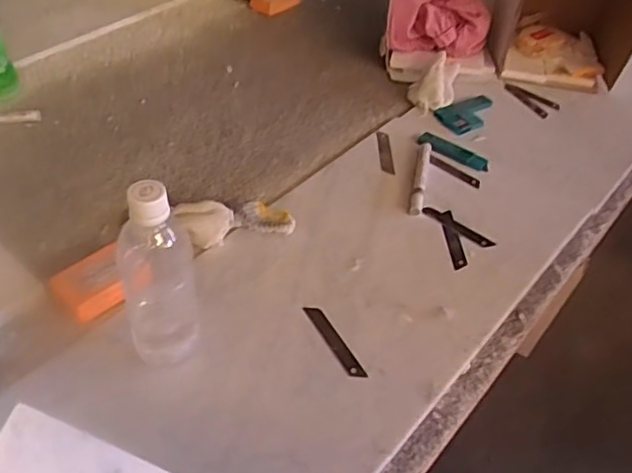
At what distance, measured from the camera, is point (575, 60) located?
1057mm

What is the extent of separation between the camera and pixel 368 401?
572 mm

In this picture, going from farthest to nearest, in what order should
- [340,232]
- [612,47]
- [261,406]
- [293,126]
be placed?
1. [612,47]
2. [293,126]
3. [340,232]
4. [261,406]

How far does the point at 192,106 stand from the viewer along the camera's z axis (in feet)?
3.044

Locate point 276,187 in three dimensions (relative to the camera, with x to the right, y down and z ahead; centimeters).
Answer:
(-5.3, -6.4, 79.2)

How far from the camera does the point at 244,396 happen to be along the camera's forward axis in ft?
1.838

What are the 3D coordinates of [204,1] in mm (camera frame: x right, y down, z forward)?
(-221, -460, 1172)

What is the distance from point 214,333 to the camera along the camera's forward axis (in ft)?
1.981

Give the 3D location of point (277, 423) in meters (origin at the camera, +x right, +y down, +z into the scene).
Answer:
(-0.036, 0.172, 0.545)

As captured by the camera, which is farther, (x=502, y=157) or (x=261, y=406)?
(x=502, y=157)

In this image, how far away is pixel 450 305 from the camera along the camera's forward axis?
0.665 meters

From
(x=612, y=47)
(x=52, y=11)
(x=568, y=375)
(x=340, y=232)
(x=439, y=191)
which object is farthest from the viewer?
(x=568, y=375)

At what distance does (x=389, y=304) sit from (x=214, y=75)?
538mm

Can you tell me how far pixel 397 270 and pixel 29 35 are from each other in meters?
0.842

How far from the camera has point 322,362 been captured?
598mm

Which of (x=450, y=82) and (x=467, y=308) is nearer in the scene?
(x=467, y=308)

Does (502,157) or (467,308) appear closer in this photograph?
(467,308)

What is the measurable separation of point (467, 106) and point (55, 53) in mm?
674

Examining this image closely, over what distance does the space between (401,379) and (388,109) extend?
1.620ft

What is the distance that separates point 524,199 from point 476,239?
0.391 feet

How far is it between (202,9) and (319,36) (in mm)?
238

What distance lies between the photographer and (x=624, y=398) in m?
1.556

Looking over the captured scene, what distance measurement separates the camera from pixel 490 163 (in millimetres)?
858
